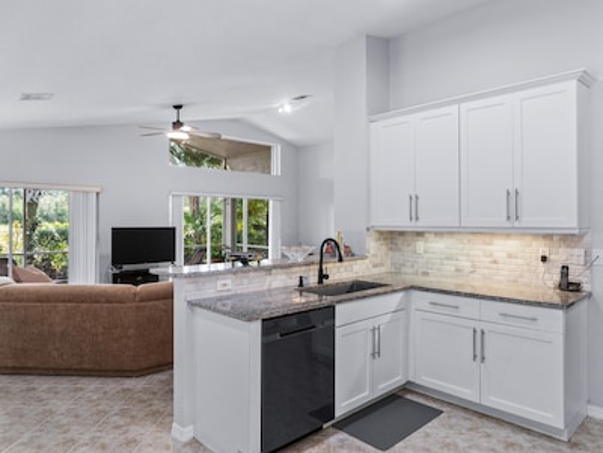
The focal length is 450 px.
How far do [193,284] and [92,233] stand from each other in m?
5.03

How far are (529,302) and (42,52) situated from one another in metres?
3.71

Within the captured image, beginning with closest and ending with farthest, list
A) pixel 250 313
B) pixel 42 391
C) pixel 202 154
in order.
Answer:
pixel 250 313 → pixel 42 391 → pixel 202 154

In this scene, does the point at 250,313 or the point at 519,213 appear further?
the point at 519,213

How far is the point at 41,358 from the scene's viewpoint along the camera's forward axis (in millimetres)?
4039

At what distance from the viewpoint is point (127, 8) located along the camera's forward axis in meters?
2.75

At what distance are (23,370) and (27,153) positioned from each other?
12.5 ft

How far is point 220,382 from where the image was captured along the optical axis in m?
2.61

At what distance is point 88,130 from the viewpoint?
7154 mm

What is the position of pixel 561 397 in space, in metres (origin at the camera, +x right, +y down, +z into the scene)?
(1.56, 1.02, 2.65)

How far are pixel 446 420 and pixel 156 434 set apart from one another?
1936 mm

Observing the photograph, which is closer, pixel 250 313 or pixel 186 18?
pixel 250 313

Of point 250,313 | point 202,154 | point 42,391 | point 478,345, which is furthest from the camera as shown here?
point 202,154

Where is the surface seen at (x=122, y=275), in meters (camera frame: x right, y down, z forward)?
(-2.84, 0.78, 7.23)

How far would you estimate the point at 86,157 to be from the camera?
7.12m

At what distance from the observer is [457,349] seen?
314cm

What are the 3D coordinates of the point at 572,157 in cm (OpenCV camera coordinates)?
(174, -44, 283)

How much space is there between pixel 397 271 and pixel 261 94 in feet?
9.83

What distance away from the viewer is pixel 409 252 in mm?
4190

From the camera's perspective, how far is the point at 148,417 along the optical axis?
3.18 m

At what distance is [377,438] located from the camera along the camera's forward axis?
9.27 ft

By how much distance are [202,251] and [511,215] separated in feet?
21.4

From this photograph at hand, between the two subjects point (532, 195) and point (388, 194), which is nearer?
point (532, 195)
